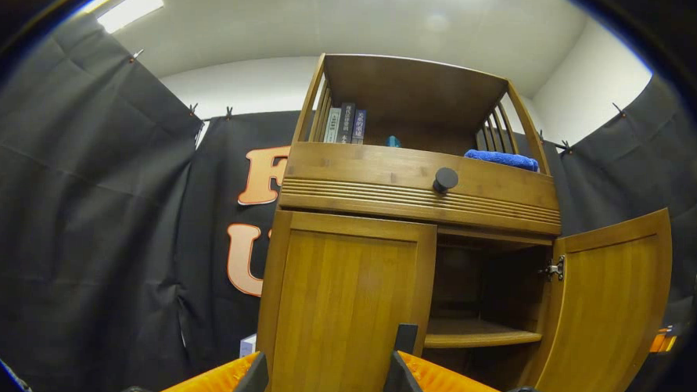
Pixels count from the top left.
Is the cabinet at (411, 260) further away from the camera than the spot at (181, 84)? Yes or no?
no
Estimate, in the real 3D scene, the distance from the cabinet at (411, 260) to the spot at (509, 179). Measure in m.
0.259 m
What is the distance between the camera and the spot at (351, 246) in m?
0.369 m
Tell me the distance between the spot at (181, 84) and the spot at (425, 328). Measure in m.
2.761 m
Find the distance between the spot at (468, 60) and the spot at (351, 246). Measure in m.
2.333 m
